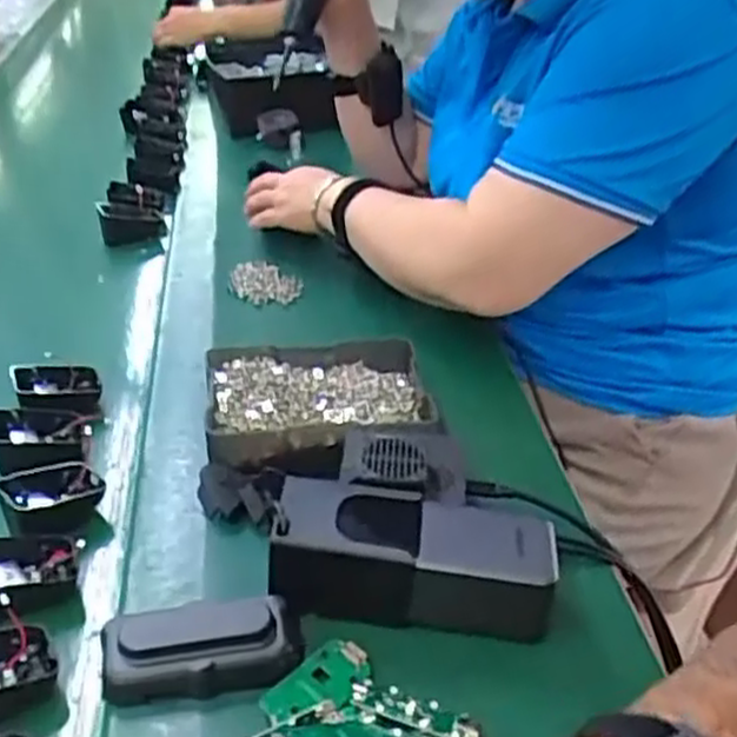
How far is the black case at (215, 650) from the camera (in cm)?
47.9
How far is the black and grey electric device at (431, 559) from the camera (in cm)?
50.2
